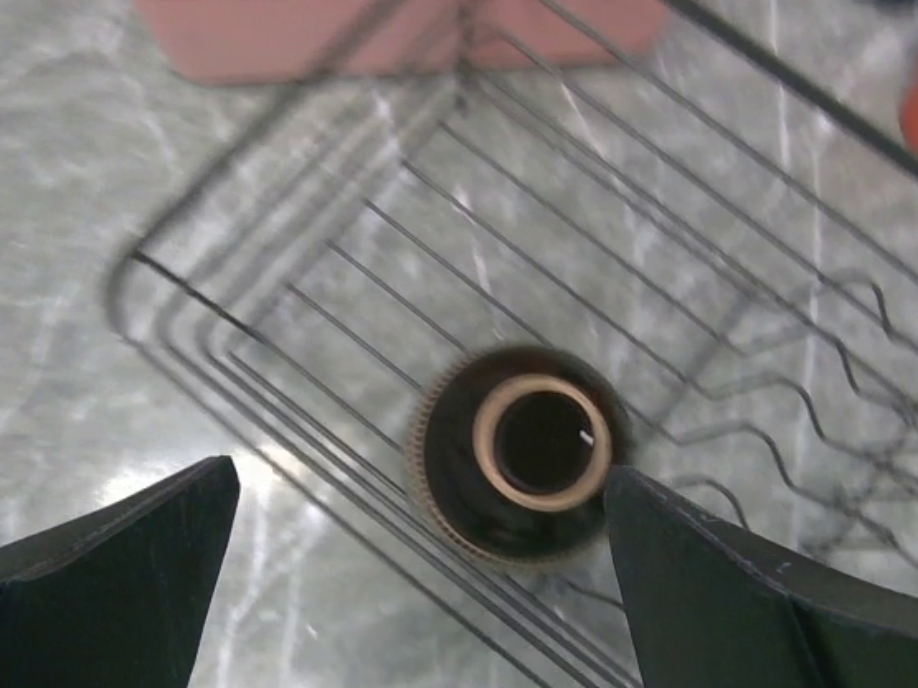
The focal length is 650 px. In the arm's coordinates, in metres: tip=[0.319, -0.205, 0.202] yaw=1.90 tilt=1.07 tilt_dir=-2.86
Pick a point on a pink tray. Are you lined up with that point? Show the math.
Pink tray: at (213, 40)
Going straight down, the gripper lands at: (397, 502)
Error right in the picture ≈ -0.101 m
Error up in the picture ≈ 0.229 m
Picture right, in the arm's axes = (cos(yaw), sin(yaw)) = (cos(1.90), sin(1.90)) = (-0.323, 0.946)
Picture up, in the arm's axes = (-sin(yaw), cos(yaw)) = (-0.946, -0.323)
Move = error right × picture right + error up × picture up = -0.101 × (-0.323, 0.946) + 0.229 × (-0.946, -0.323) = (-0.184, -0.170) m
Target = tip + move = (0.319, -0.205) + (-0.184, -0.170) = (0.135, -0.375) m
Distance to move = √((-0.184)² + (-0.170)²) = 0.251 m
Lined up (within 0.02 m)? 0.251 ≥ 0.02, so no
